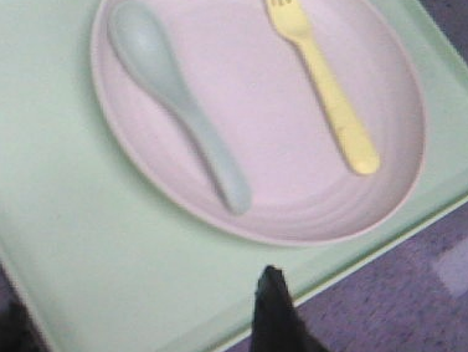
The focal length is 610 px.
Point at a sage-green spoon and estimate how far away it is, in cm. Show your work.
Location: (139, 37)
Endpoints: (119, 2), (235, 213)
Size in pixels = √((235 - 119)² + (213 - 2)²) = 241 px
Actual size ≈ 14.7 cm
Depth = focal length · actual size / size in pixels = 610 · 14.7 / 241 = 37.2 cm
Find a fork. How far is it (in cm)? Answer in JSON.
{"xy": [288, 18], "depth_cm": 43.8}
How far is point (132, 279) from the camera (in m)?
0.341
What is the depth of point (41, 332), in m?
0.311
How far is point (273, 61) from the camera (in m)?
0.424
